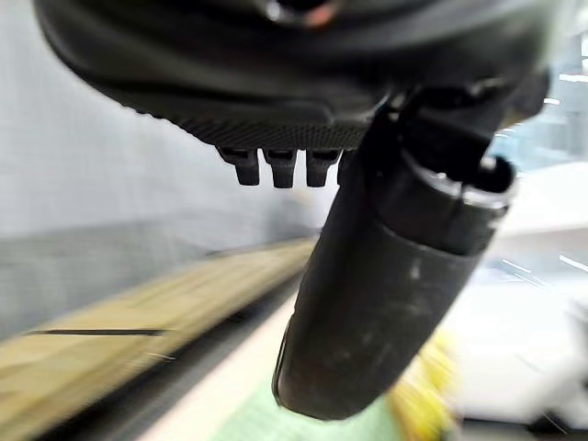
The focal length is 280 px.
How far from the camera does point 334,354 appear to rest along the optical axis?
0.077 meters

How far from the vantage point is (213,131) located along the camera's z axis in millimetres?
72

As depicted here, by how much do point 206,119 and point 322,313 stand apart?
55 millimetres

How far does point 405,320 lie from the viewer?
68mm

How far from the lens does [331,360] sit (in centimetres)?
7.8

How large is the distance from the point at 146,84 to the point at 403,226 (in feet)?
0.186

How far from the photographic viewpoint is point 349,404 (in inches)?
3.45

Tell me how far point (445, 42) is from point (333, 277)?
5.1cm

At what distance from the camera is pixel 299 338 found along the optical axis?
0.082 metres

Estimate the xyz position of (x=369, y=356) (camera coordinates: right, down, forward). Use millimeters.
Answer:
(17, 33, 75)

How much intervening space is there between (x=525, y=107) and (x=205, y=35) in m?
0.057

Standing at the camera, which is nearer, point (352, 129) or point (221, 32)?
point (221, 32)

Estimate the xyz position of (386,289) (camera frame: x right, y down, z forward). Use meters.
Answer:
(0.018, 0.013, 0.064)

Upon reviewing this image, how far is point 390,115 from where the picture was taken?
5.7 centimetres

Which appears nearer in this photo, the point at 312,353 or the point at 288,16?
the point at 288,16

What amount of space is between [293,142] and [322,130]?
0.043ft

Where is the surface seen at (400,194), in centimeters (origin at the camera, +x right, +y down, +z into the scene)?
(1.8, -0.8, 5.5)

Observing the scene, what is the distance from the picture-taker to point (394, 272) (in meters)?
0.062

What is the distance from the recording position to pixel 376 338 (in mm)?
72

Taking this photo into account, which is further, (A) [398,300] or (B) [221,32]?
(A) [398,300]
